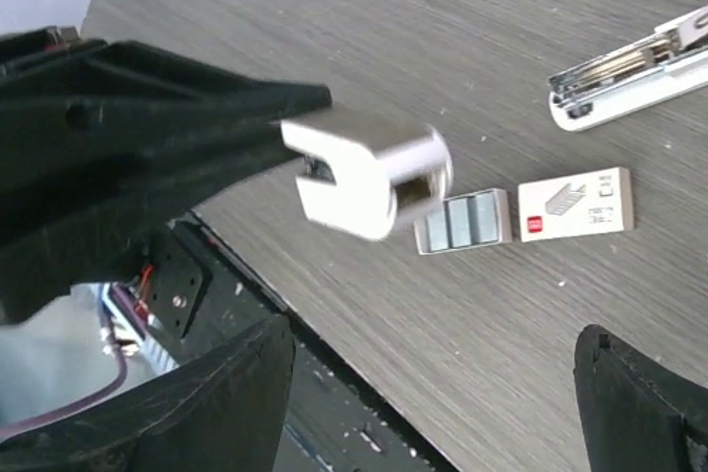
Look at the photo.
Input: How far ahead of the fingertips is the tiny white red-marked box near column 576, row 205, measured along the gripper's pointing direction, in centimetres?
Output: 13.1
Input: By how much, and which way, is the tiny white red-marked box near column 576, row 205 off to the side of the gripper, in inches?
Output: 2.7 right
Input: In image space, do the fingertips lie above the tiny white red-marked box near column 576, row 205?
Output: no
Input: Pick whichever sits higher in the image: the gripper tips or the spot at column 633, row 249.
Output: the spot at column 633, row 249
